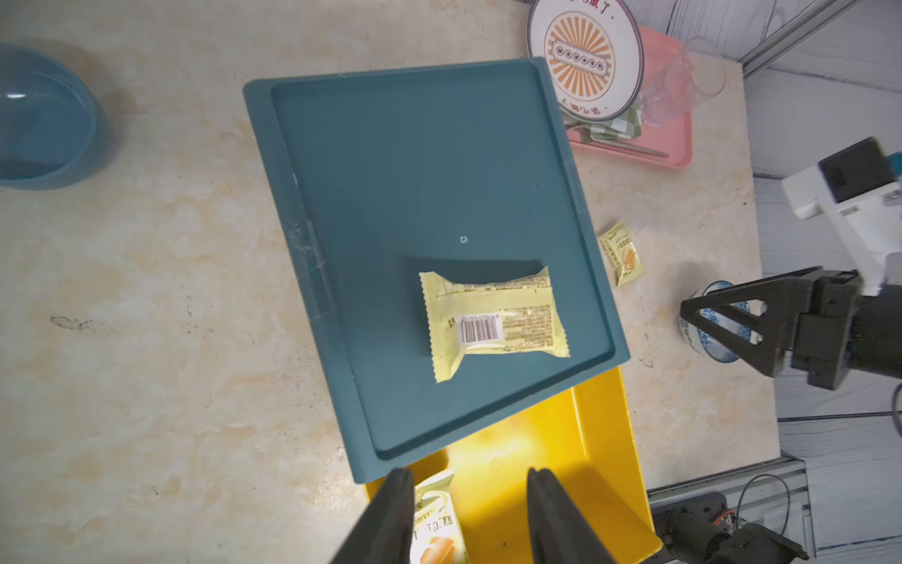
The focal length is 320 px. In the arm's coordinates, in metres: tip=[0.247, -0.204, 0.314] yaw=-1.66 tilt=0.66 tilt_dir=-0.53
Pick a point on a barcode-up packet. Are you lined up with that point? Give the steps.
Barcode-up packet: pixel (502, 318)
Spot straight below the gripper: (412, 411)
Error right in the image ≈ 0.047 m
Error up in the image ≈ 0.048 m
Image right, in the arm's axes = (cos(yaw), sin(yaw)) = (cos(-1.66), sin(-1.66)) = (-0.089, -0.996)
Image up, in the arm's axes = (-sin(yaw), cos(yaw)) = (0.996, -0.089)
Move = error right × image right + error up × image up = 0.047 × (-0.089, -0.996) + 0.048 × (0.996, -0.089) = (0.044, -0.051) m
New position = tip + move = (0.247, -0.204) + (0.044, -0.051) = (0.291, -0.255) m
Distance to move = √(0.044² + (-0.051)²) = 0.067 m
Lined up (within 0.02 m)? 0.067 ≥ 0.02, so no
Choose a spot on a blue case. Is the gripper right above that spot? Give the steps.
Blue case: pixel (411, 159)
Spot straight below the gripper: (412, 411)
Error right in the image ≈ -0.003 m
Error up in the image ≈ 0.135 m
Image right, in the arm's axes = (cos(yaw), sin(yaw)) = (cos(-1.66), sin(-1.66)) = (-0.089, -0.996)
Image up, in the arm's axes = (-sin(yaw), cos(yaw)) = (0.996, -0.089)
Move = error right × image right + error up × image up = -0.003 × (-0.089, -0.996) + 0.135 × (0.996, -0.089) = (0.135, -0.009) m
New position = tip + move = (0.247, -0.204) + (0.135, -0.009) = (0.382, -0.213) m
Distance to move = √(0.135² + (-0.009)²) = 0.135 m
Lined up (within 0.02 m)? 0.135 ≥ 0.02, so no
